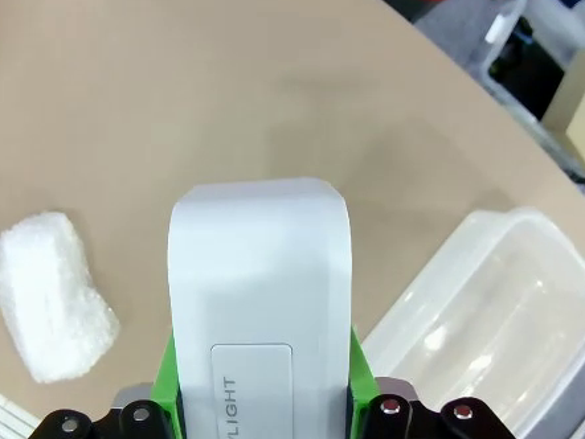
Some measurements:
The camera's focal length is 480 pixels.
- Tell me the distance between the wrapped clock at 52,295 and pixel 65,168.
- 0.129 meters
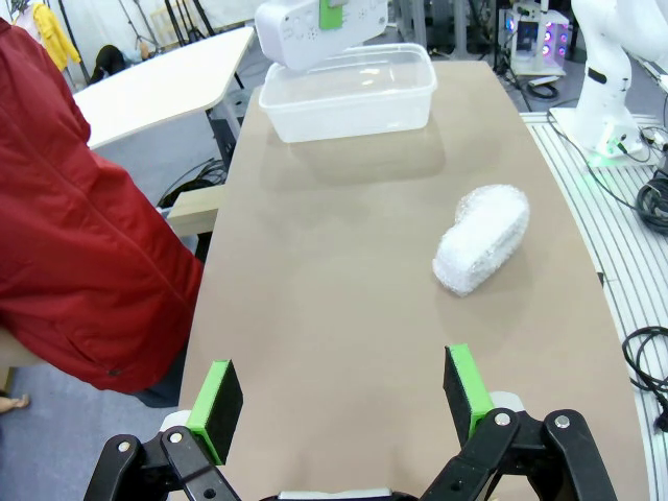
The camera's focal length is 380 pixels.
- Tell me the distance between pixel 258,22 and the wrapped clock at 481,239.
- 0.348 meters
